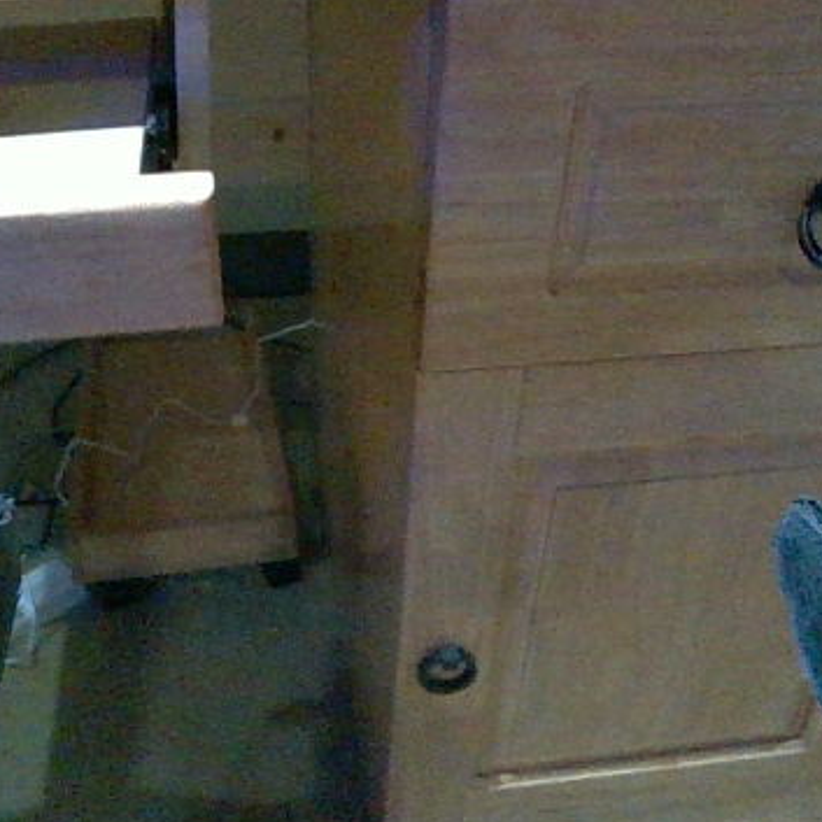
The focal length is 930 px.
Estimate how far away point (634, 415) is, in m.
0.523
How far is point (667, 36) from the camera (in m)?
0.404
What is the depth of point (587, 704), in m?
0.661
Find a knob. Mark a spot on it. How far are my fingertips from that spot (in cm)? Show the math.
Where the fingertips would meet: pixel (388, 533), depth ≈ 10.0 cm
Knob: pixel (448, 667), depth ≈ 62.3 cm
Forward = object depth − fingertip depth = 62.3 − 10.0 = 52.3 cm
Right of the fingertips ≈ 8.1 cm
Down from the fingertips ≈ 20.8 cm
Total distance = √(forward² + right² + down²) = √(52.3² + 8.1² + 20.8²) = 56.9 cm
